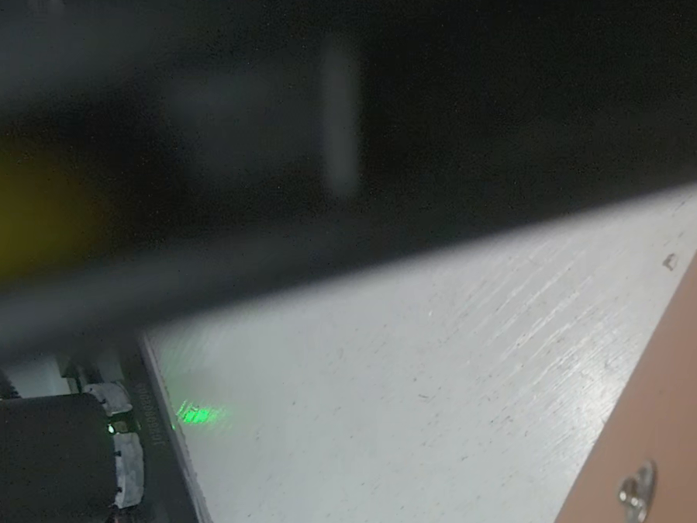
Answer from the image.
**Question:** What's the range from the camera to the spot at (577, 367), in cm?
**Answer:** Looks like 12 centimeters.

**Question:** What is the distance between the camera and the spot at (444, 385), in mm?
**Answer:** 154 millimeters.

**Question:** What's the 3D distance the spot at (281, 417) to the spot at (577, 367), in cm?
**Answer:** Best guess: 13 centimeters.

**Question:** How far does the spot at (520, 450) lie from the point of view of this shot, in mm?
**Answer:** 131 millimeters, roughly.

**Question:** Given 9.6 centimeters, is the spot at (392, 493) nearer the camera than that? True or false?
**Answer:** False

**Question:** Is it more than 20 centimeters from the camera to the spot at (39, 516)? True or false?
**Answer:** True

